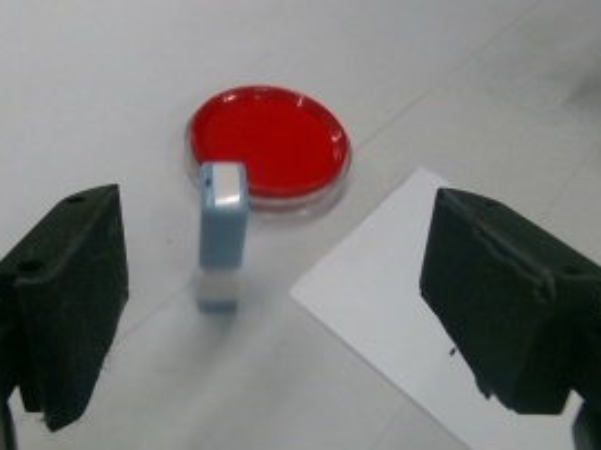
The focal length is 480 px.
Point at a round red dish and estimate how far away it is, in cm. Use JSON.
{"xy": [262, 127], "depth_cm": 23.3}
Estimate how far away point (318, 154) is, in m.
0.226
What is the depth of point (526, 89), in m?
0.297
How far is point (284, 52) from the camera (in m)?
0.295
